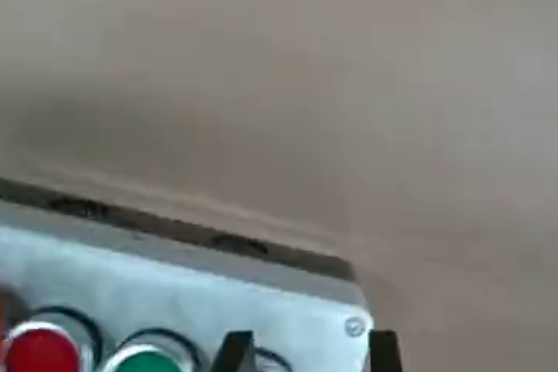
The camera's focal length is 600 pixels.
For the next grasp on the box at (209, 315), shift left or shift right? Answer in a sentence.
Horizontally, the box at (209, 315) is offset from the gripper to the left.
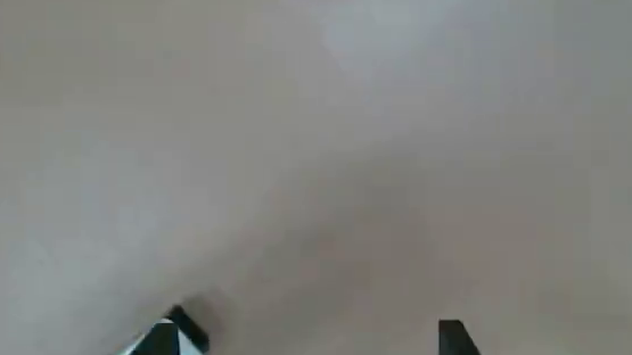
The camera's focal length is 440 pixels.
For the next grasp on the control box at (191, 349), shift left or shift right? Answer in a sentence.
Horizontally, the control box at (191, 349) is offset from the gripper to the left.
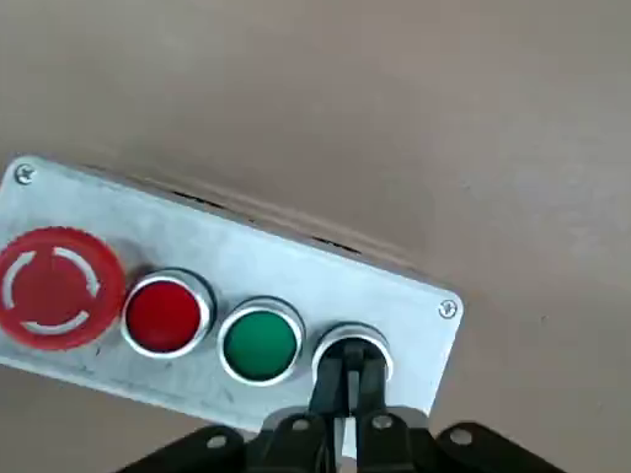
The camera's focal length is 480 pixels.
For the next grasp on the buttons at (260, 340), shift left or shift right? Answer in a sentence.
Horizontally, the buttons at (260, 340) is offset from the gripper to the left.
